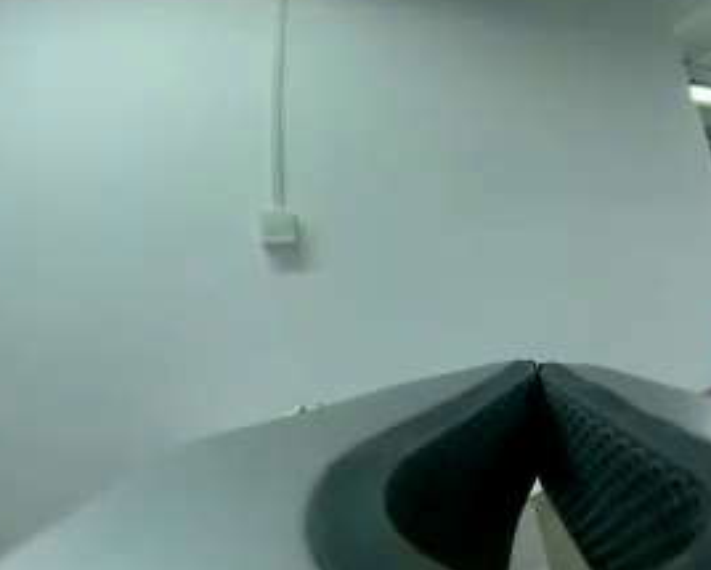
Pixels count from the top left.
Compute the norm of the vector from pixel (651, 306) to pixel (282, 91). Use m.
They're about 1.525 metres apart.
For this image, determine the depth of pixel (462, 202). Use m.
Somewhere near 1.213 metres.
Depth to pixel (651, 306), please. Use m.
Close to 1.308 metres.
